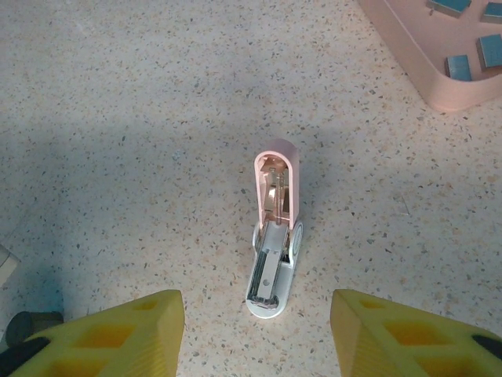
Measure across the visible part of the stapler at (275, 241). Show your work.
True span ≈ 11.2 cm
Edges: (270, 317), (282, 139)
Span in the image = √((282 − 270)² + (317 − 139)²) = 178 px
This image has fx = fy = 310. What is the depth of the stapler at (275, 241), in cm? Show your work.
Distance = focal length × true span / span in the image = 310 × 11.2 / 178 = 19.5 cm
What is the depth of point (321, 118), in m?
0.238
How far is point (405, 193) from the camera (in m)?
0.203
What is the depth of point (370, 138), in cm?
22.2
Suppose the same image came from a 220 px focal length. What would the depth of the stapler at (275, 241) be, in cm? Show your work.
Distance = focal length × true span / span in the image = 220 × 11.2 / 178 = 13.8 cm
